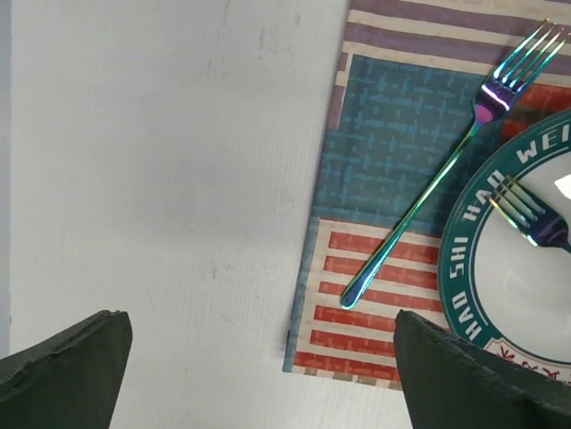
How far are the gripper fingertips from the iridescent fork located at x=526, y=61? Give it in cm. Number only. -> 25.1
